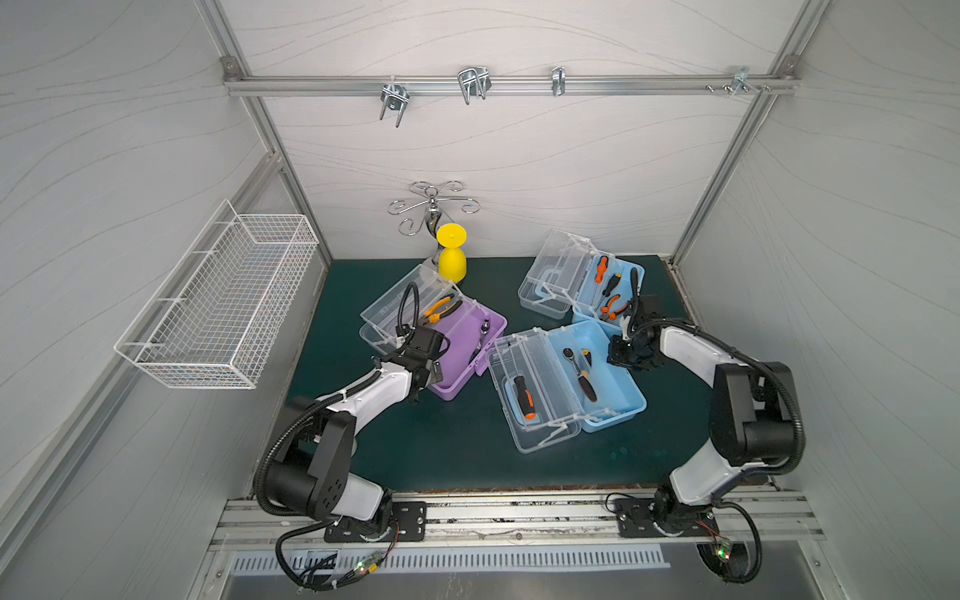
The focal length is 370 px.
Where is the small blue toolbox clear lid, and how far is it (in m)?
(555, 284), 1.038 m
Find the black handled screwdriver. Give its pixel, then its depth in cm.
(613, 282), 116.0 cm
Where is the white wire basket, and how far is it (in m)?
(231, 292), 0.732 m
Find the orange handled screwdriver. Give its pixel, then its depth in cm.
(604, 263), 110.6 cm
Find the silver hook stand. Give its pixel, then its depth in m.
(428, 211), 0.965 m
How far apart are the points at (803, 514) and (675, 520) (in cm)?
33.9
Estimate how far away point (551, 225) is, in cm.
116.0
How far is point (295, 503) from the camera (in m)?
0.424
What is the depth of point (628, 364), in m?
0.860
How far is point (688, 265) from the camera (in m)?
1.232
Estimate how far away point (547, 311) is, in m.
1.069
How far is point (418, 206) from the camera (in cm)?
95.2
